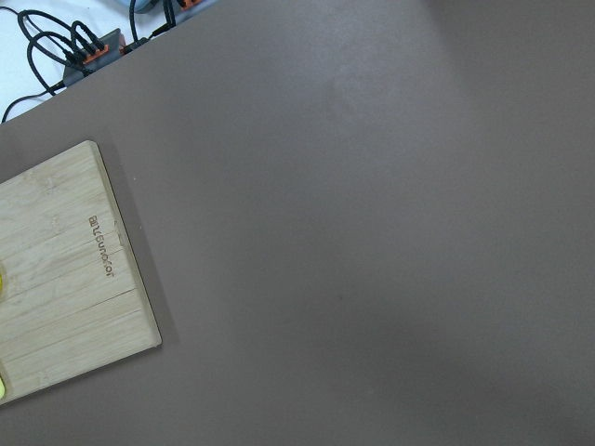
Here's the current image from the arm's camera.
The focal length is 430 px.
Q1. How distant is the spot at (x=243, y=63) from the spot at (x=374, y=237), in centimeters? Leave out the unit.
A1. 23.0

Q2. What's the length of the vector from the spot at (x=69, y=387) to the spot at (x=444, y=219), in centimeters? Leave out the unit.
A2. 44.8

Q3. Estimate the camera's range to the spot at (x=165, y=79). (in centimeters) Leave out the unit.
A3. 47.7

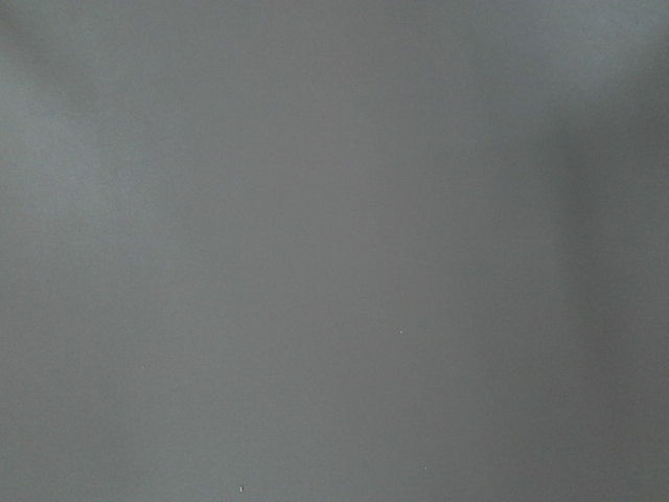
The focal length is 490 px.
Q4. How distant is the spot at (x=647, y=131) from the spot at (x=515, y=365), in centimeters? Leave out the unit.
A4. 20.9

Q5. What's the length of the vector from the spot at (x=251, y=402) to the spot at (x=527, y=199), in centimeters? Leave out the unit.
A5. 26.4

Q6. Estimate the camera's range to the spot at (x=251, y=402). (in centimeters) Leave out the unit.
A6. 37.2

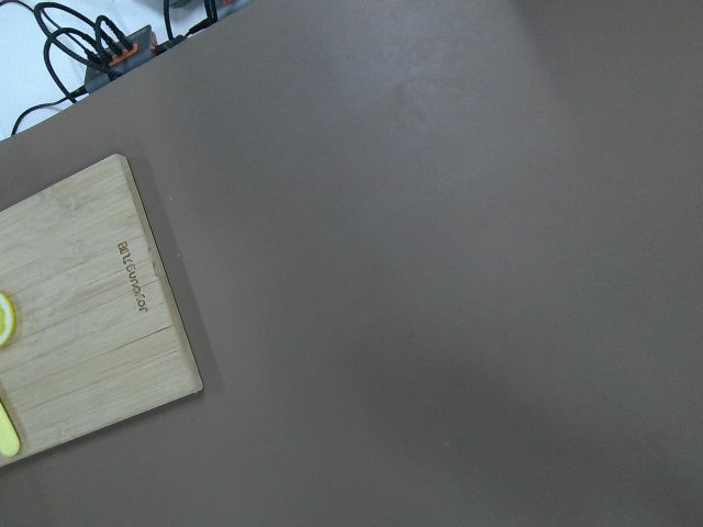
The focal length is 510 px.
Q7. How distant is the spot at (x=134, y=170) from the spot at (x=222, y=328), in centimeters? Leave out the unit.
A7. 18.0

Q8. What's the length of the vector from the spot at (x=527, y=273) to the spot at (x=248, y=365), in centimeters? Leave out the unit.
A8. 25.7

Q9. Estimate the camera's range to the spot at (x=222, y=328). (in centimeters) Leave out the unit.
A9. 47.1

